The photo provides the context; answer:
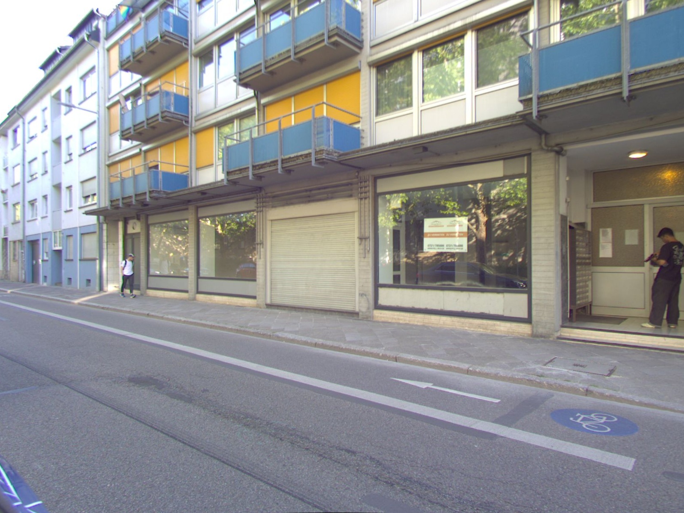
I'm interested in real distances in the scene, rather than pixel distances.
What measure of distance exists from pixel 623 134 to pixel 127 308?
1435cm

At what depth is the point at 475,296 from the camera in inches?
337

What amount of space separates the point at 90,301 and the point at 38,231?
15.9m

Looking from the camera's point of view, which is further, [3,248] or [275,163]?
[3,248]

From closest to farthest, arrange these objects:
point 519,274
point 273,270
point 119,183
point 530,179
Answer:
point 530,179
point 273,270
point 119,183
point 519,274

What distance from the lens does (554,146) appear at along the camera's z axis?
7.46m

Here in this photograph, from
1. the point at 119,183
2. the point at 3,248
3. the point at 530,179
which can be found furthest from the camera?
the point at 3,248

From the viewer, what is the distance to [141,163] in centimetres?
1815

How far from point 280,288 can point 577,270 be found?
7.62m

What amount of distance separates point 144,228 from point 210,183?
5.18 meters

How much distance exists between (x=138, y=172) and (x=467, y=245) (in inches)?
607

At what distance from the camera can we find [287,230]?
12.2m

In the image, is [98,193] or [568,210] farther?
[98,193]

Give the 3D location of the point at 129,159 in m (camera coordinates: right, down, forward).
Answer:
(-9.56, -4.25, 19.05)

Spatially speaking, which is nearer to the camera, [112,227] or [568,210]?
[568,210]

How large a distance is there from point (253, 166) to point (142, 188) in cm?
637

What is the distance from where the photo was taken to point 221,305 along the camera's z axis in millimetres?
14325

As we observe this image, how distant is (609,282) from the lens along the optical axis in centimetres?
913

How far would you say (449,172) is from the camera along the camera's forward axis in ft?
29.1

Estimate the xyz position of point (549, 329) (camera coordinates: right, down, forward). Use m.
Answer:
(3.64, 1.25, 7.55)

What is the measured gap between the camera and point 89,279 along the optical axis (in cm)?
2205

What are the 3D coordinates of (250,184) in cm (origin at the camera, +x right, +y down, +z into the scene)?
(-259, -199, 1210)

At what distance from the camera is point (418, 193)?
991 cm
